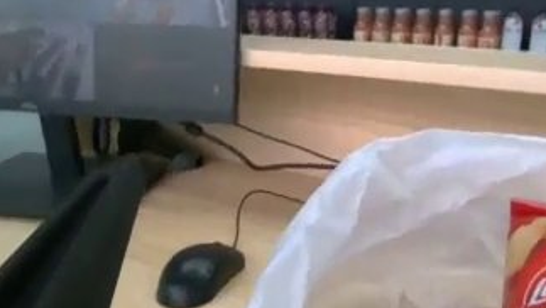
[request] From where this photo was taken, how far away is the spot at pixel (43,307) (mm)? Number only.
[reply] 83
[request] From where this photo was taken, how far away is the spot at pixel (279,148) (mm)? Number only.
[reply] 711
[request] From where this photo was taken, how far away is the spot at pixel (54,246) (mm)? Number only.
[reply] 96
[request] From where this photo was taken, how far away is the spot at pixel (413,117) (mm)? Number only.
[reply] 603
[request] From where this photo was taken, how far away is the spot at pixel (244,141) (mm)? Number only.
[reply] 732
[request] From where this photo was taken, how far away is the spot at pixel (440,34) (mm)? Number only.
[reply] 1732
